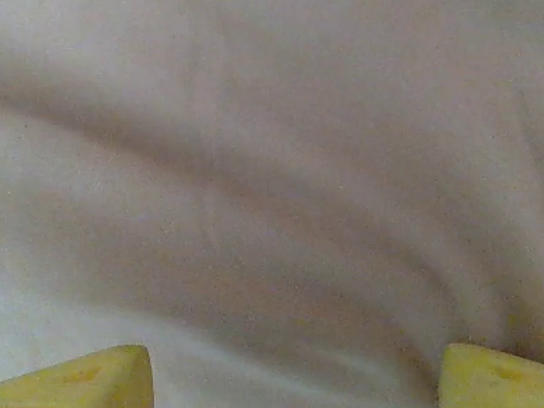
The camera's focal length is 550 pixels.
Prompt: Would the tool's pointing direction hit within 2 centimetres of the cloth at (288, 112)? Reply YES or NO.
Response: NO

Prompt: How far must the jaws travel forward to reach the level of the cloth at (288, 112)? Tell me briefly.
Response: Approximately 1.5 centimetres.

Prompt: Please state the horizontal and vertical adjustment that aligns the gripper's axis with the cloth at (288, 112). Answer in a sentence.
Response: You'd move 0.1 centimetres left and 4.1 centimetres up.

